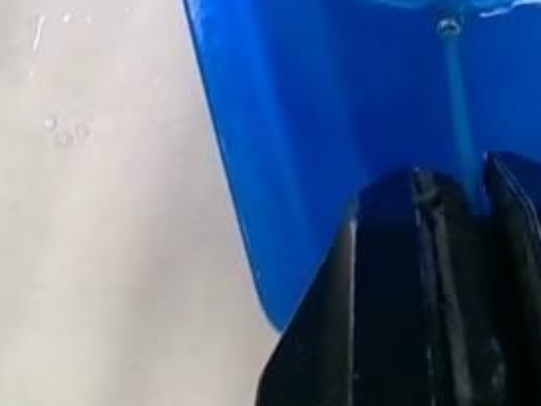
Q: Is the spot at pixel x=426, y=265 at less than 1.1in from the camera?
A: no
Q: how far away is the spot at pixel x=76, y=132 from the camera in this shot
(in inches)
A: 8.5in
Q: quick q: the spot at pixel x=424, y=176 under 2.3in from the cam?
A: no
Q: From the viewpoint of this shot, is the spot at pixel x=106, y=307 under 10in away?
A: yes
Q: Roughly how far is the spot at pixel x=448, y=281 from the spot at pixel x=532, y=273 in the actual scene, in inches?
A: 0.3in
Q: How far is the spot at pixel x=532, y=273 from me, looking through this camera, in inches?
A: 2.6in
Q: Say the depth of the spot at pixel x=428, y=325. (in inches)
A: 2.4in
